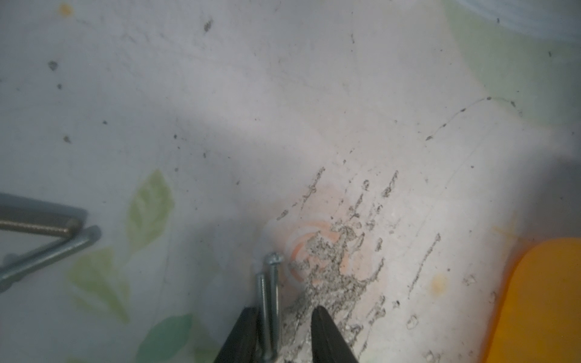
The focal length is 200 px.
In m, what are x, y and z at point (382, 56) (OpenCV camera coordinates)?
(0.053, -0.069, 0.109)

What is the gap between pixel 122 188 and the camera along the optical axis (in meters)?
0.083

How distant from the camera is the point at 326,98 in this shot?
10.3 centimetres

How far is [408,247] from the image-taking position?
0.117 m

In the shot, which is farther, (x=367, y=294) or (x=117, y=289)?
(x=367, y=294)

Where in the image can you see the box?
(540,298)

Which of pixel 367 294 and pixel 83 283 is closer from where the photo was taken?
pixel 83 283

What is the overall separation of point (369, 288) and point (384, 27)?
5.20 inches

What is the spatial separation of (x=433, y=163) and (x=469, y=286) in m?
0.078

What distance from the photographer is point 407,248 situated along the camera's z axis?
0.382ft

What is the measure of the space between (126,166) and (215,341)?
0.081 m

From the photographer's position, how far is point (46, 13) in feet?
0.250

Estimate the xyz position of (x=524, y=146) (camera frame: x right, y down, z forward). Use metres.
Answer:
(0.160, -0.030, 0.135)

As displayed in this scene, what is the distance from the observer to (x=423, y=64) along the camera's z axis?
0.115 metres

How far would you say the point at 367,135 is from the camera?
0.356ft

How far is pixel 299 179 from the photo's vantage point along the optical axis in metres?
0.101

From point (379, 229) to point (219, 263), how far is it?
0.278 ft
